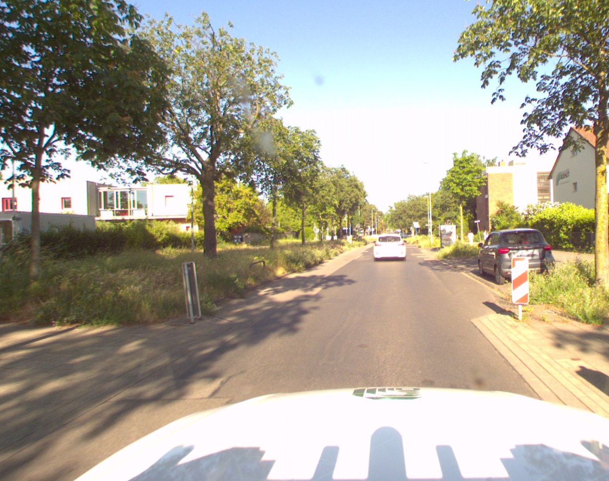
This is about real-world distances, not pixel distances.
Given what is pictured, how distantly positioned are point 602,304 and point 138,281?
8.77 meters

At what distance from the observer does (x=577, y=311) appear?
599 cm

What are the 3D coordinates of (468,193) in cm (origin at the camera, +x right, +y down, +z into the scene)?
(963, -271, 2288)

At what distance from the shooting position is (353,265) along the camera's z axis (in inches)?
805

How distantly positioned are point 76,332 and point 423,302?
20.7 ft

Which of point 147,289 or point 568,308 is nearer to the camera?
point 568,308

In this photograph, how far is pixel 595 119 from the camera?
25.9 ft

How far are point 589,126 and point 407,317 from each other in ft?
18.6

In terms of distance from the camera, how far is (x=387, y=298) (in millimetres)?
9328

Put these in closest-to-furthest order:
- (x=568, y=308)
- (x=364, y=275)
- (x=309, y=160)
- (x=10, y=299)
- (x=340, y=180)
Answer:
(x=568, y=308) → (x=10, y=299) → (x=364, y=275) → (x=309, y=160) → (x=340, y=180)

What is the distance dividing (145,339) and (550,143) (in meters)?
10.9

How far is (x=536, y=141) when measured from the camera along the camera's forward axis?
11095 mm

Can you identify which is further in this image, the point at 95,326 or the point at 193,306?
the point at 193,306

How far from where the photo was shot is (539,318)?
6335mm

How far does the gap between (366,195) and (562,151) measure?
49.6 m

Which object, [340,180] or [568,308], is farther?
[340,180]

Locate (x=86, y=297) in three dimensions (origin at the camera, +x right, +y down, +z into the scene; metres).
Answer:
(-3.74, 0.99, 8.21)

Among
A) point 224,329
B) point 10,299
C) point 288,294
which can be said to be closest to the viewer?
point 224,329

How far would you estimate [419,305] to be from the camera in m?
8.29

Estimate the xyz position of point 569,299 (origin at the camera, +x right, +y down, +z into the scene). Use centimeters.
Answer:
(495, 109, 699)

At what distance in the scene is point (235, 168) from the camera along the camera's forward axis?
68.7 ft

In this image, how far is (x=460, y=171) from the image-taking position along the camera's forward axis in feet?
78.3

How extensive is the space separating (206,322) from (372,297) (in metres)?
3.69
